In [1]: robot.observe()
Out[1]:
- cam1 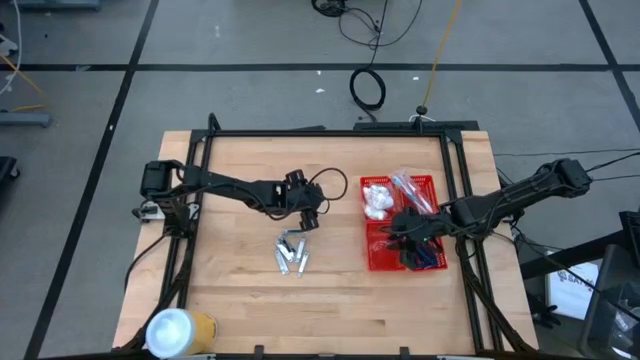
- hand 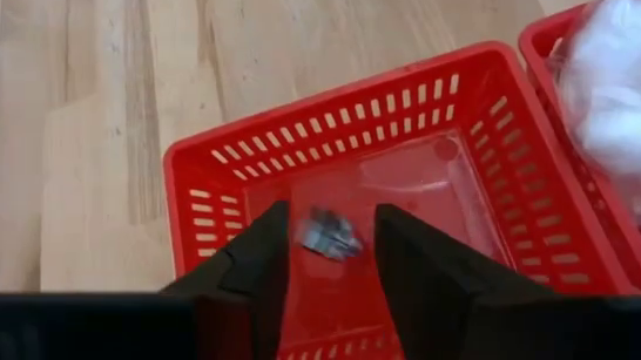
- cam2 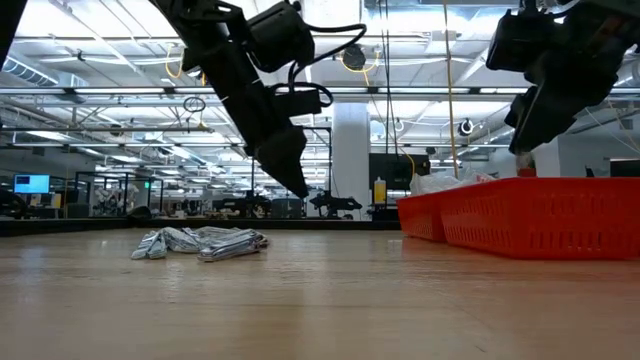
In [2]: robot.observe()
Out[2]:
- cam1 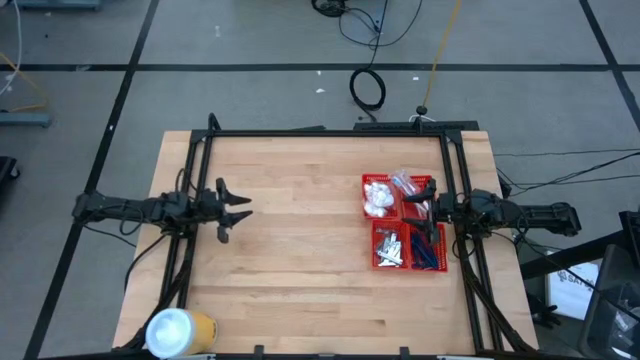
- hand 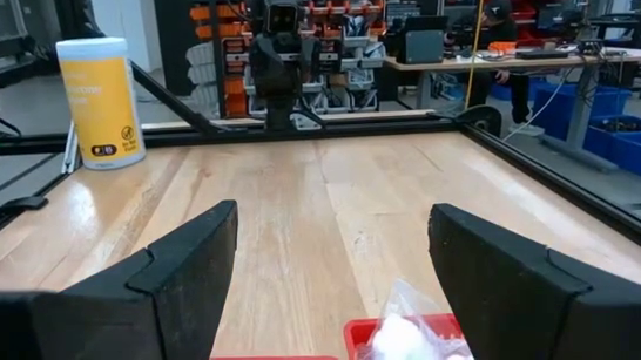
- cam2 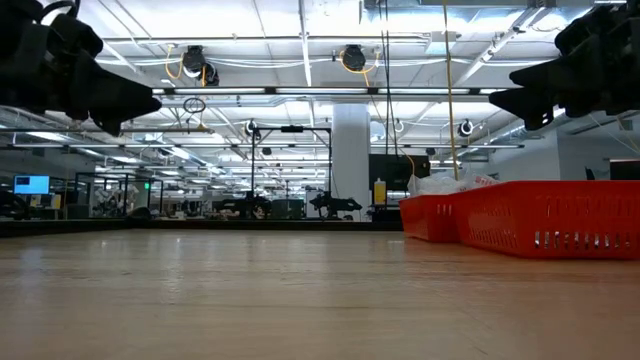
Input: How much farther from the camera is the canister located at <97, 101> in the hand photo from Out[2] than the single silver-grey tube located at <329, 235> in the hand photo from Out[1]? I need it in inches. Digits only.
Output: 13.6
